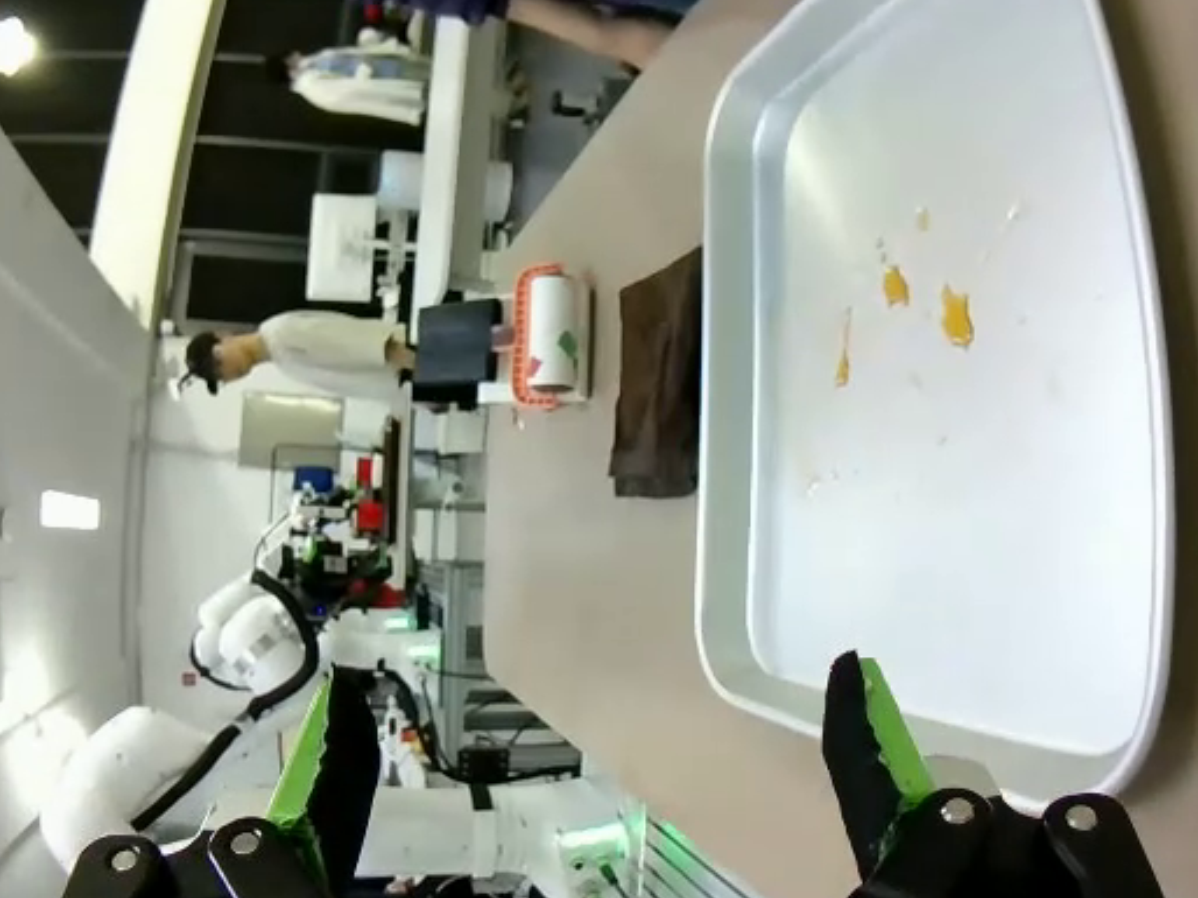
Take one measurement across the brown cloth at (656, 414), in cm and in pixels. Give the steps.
Actual size ~ 16.4 cm
Opposite edges: (654, 497), (660, 271)
Size in the image = sqrt((660 - 654)**2 + (497 - 271)**2) = 226 px
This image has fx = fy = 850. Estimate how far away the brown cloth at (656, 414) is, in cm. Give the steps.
Depth = focal length * actual size / size in the image = 850 * 16.4 / 226 = 61.7 cm
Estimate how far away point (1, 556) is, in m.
3.210
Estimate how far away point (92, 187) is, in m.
5.376
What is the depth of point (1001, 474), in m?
0.288
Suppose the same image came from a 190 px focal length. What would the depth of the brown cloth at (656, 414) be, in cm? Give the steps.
Depth = focal length * actual size / size in the image = 190 * 16.4 / 226 = 13.8 cm
